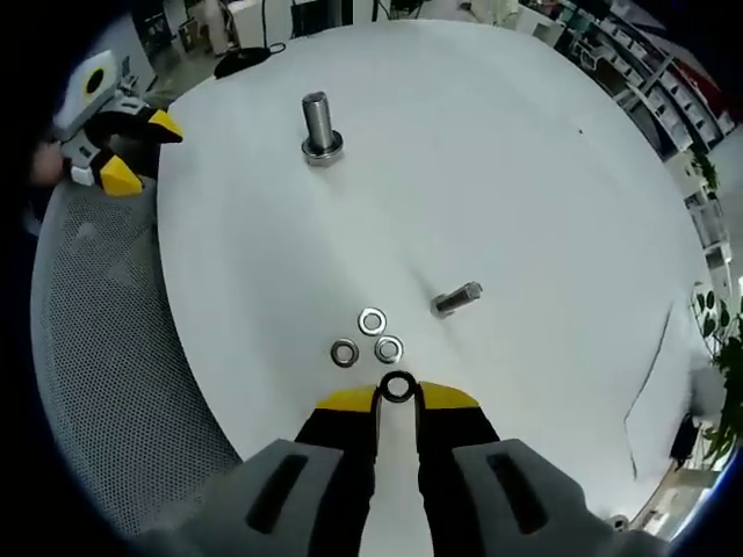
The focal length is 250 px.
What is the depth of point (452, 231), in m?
0.189
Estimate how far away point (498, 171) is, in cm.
21.1
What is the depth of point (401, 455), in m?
0.144
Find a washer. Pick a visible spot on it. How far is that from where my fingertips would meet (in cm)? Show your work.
Where the fingertips would meet: pixel (408, 377), depth ≈ 12.8 cm
Washer: pixel (388, 339), depth ≈ 16.5 cm
Forward = object depth - fingertip depth = 16.5 - 12.8 = 3.7 cm
Right of the fingertips ≈ -1.1 cm
Down from the fingertips ≈ -1.3 cm
Total distance = √(forward² + right² + down²) = √(3.7² + (-1.1)² + (-1.3)²) = 4.1 cm
